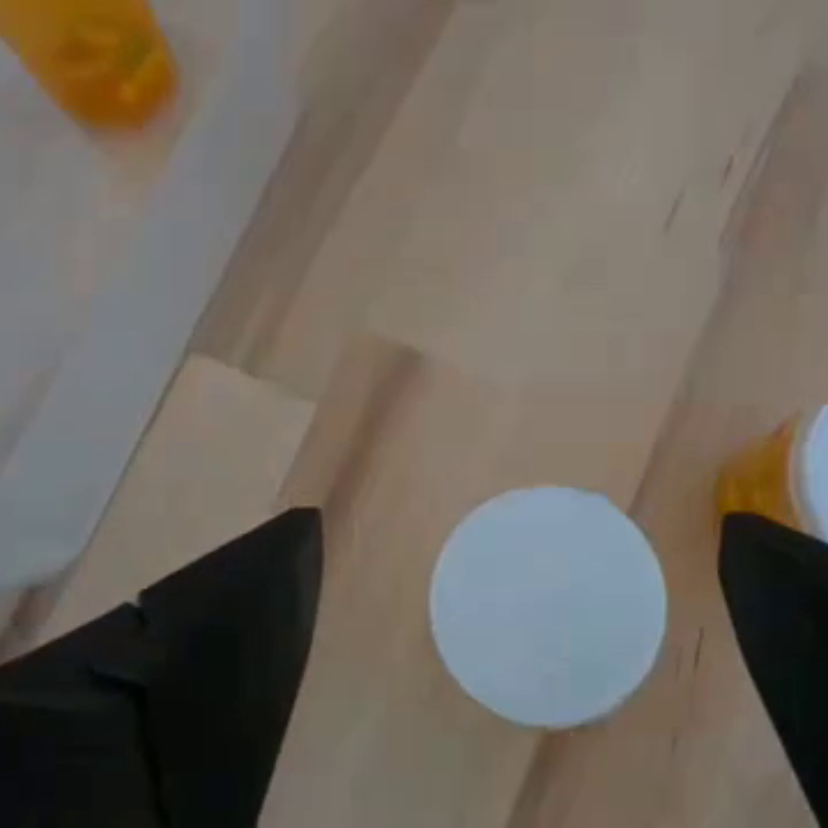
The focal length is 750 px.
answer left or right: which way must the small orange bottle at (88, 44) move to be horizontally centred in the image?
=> right
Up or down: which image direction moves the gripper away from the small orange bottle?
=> down
